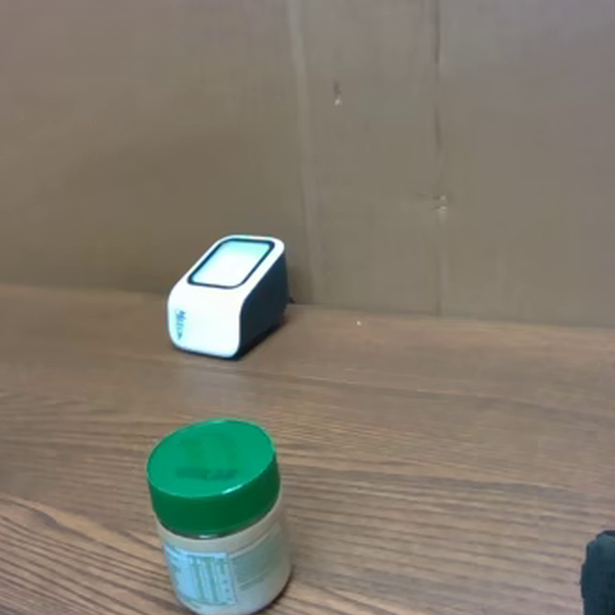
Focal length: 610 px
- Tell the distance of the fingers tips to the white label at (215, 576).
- Around 225 millimetres, I'd say.
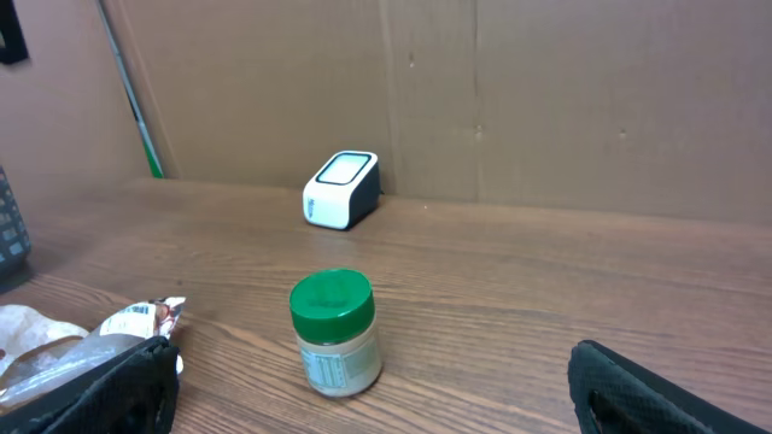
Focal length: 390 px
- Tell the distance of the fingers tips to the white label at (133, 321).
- Around 339 millimetres, I'd say.
